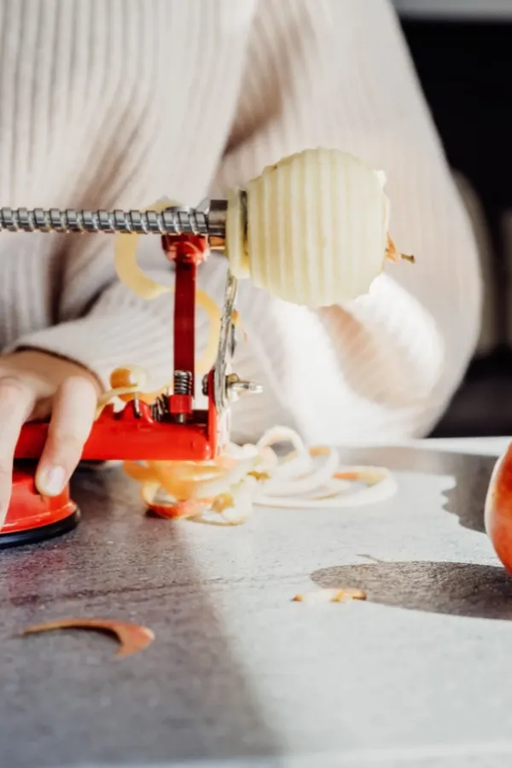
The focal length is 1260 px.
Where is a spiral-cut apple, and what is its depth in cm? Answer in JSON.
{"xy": [311, 229], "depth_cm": 54.4}
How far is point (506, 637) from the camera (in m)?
0.512
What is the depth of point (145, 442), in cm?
66.3
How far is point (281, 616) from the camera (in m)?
0.535
